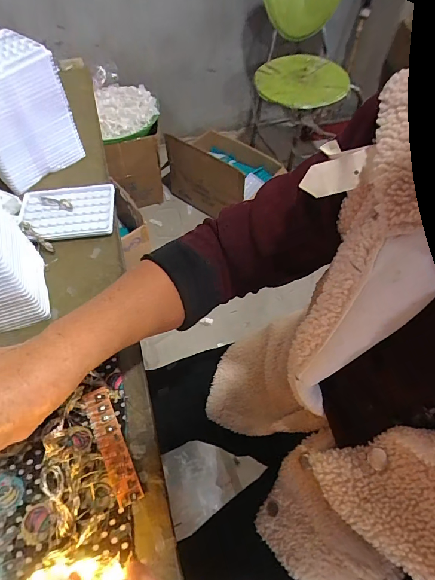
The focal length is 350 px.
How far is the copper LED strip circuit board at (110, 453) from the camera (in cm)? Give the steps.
Edges: (92, 390), (132, 504)
Real span ≈ 10.9 cm
Span in pixels = √((132 - 92)² + (504 - 390)²) = 121 px
Distance = focal length × real span / span in pixels = 350 × 10.9 / 121 = 31.5 cm
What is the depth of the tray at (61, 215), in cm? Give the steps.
Edges: (18, 217), (114, 206)
Real span ≈ 13.6 cm
Span in pixels = √((114 - 18)² + (217 - 206)²) = 97 px
Distance = focal length × real span / span in pixels = 350 × 13.6 / 97 = 49.1 cm
